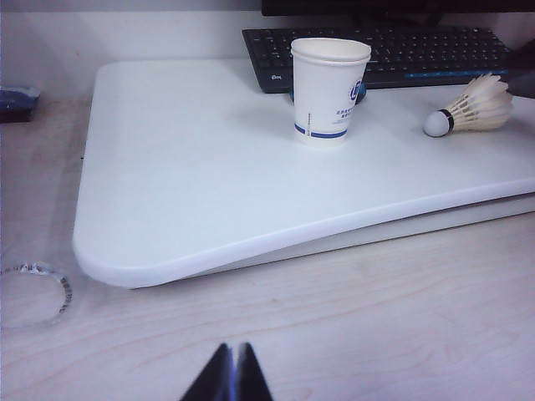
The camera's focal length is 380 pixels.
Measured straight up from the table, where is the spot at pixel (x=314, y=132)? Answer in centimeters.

It's 1.5 centimeters up.

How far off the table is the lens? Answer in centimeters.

The camera is at 17.7 centimeters.

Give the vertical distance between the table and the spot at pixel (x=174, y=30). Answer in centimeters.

It's 4.1 centimeters up.

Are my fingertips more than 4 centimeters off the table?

Yes

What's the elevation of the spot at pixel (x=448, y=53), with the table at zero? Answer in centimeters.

Its height is 3.4 centimeters.

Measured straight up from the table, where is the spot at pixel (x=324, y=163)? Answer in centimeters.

Its height is 0.0 centimeters.

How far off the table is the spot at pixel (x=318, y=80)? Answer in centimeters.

It's 6.9 centimeters up.

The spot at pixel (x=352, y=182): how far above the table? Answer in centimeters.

Its height is 0.0 centimeters.

